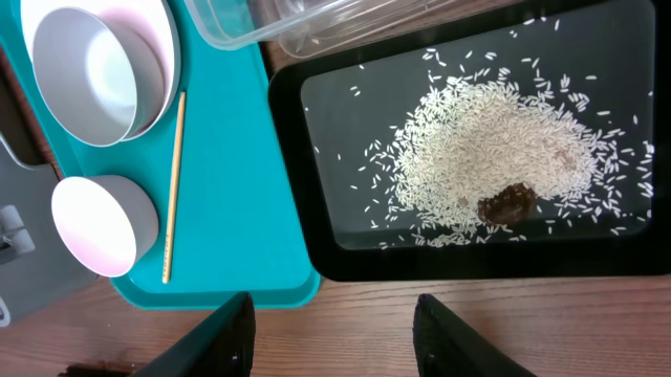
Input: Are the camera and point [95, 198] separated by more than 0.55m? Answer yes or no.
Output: No.
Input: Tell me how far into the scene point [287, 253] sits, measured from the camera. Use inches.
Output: 14.0in.
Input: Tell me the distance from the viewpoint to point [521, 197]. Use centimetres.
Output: 25.8cm.
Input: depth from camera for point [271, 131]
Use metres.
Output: 0.317m.
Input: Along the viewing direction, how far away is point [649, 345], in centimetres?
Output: 27.1cm.
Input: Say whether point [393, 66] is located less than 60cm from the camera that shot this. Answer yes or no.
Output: Yes.
